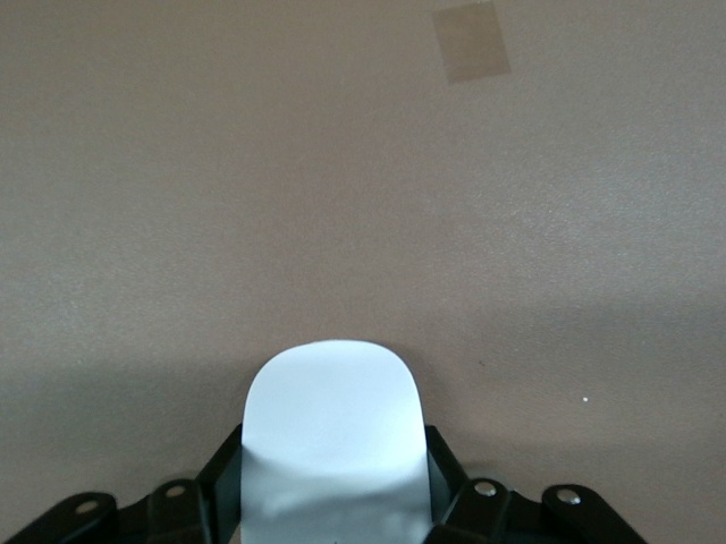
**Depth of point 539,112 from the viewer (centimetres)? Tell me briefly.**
The camera is separated from point 539,112 by 15.7 centimeters.

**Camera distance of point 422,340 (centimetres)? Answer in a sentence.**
From the viewpoint of this photo, point 422,340 is 15.2 centimeters away.

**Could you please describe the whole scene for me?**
A plain greyish-beige surface with a soft sheen fills most of the view, with a darker tan square patch near the top. At the bottom, a smooth white rounded object sits between black jointed parts with round metal fasteners.

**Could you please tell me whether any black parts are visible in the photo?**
Yes, there are black parts visible along the bottom of the photo.

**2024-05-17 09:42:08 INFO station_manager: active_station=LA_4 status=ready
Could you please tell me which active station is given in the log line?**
LA_4

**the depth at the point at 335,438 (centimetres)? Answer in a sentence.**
The distance between the lens and the point at 335,438 is 12.8 centimeters.

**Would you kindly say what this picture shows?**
It shows a smooth white rounded object between black mechanical parts, in front of a plain greyish-beige surface.

